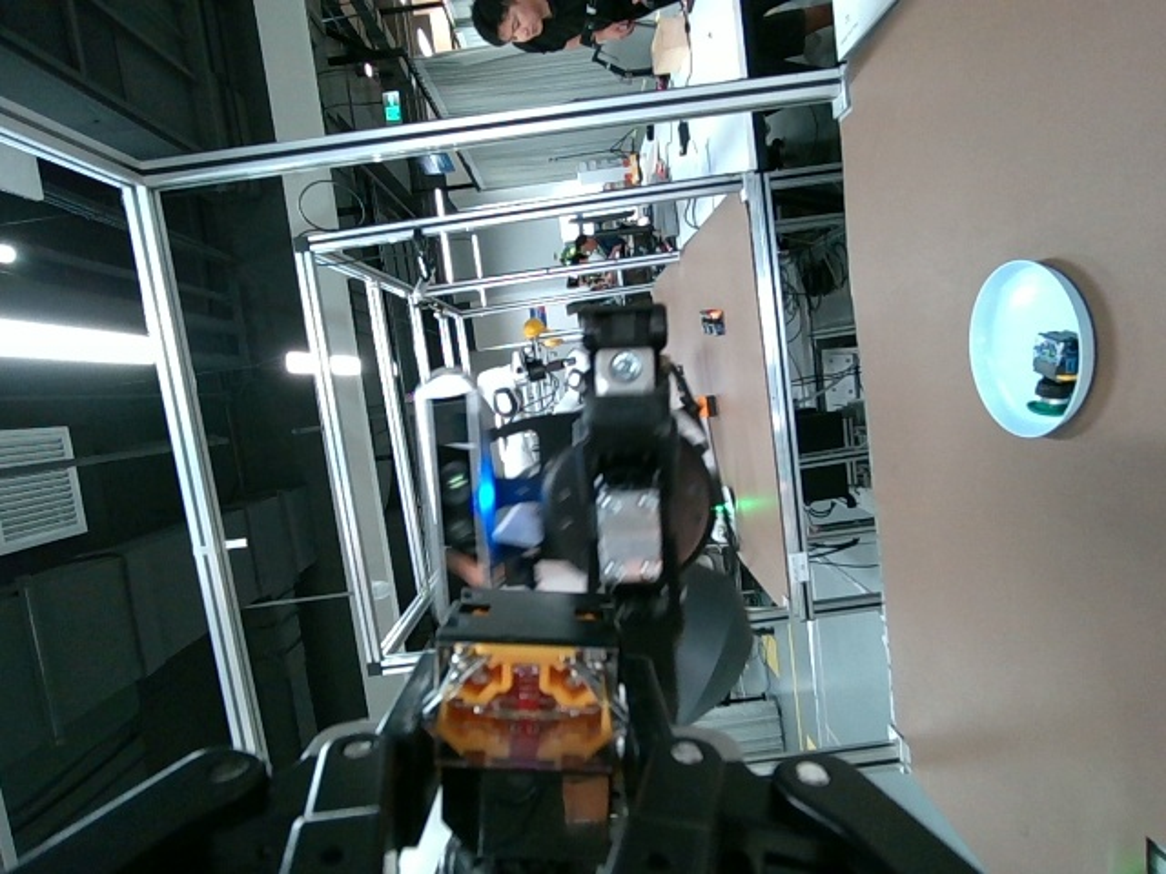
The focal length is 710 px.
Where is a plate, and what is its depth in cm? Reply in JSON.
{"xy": [1026, 301], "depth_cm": 71.8}
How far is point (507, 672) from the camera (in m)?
0.14
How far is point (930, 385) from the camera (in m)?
0.97
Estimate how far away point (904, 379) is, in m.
1.04
